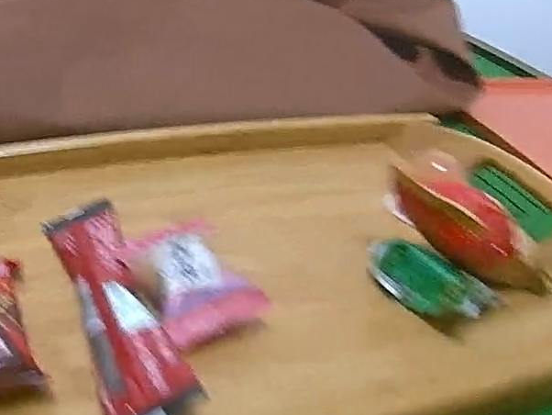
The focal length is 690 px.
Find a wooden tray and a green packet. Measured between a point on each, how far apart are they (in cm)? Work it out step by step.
Wooden tray: pixel (339, 369), depth ≈ 27.1 cm
Green packet: pixel (406, 270), depth ≈ 29.9 cm
Difference in the image plane ≈ 5.5 cm
Depth difference = 29.9 - 27.1 = 2.8 cm
Total distance = sqrt(difference in the image plane^2 + depth difference^2) = sqrt(5.5^2 + 2.8^2) = 6.2 cm
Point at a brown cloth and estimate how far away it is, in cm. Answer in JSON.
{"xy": [243, 17], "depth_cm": 53.3}
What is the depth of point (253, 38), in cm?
51.3
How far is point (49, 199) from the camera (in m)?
0.375
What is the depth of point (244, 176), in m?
0.404
